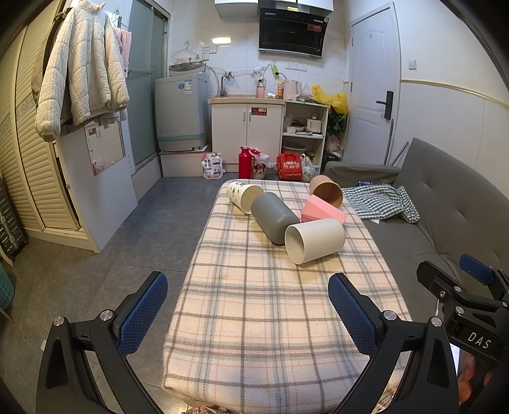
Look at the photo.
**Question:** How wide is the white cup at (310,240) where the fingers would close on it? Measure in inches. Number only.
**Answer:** 2.6

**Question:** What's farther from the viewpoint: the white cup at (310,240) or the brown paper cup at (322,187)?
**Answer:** brown paper cup

